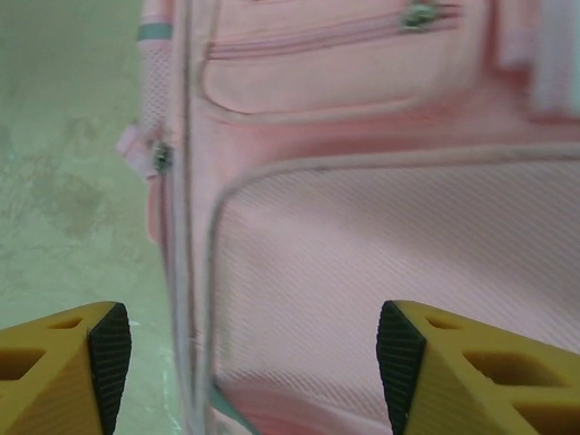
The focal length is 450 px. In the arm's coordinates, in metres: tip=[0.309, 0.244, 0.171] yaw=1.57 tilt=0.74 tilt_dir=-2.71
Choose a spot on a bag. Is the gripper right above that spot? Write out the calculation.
Bag: at (377, 116)
Spot straight below the gripper: (327, 291)
Gap right in the picture ≈ 0.022 m
Gap up in the picture ≈ 0.060 m
Picture right, in the arm's axes = (cos(yaw), sin(yaw)) = (cos(1.57), sin(1.57)) = (0.001, 1.000)
Picture up, in the arm's axes = (-sin(yaw), cos(yaw)) = (-1.000, 0.001)
Move = gap right × picture right + gap up × picture up = 0.022 × (0.001, 1.000) + 0.060 × (-1.000, 0.001) = (-0.060, 0.022) m
Target = tip + move = (0.309, 0.244) + (-0.060, 0.022) = (0.249, 0.266) m
Distance to move = √((-0.060)² + 0.022²) = 0.064 m
Lined up (within 0.02 m)? 0.064 ≥ 0.02, so no
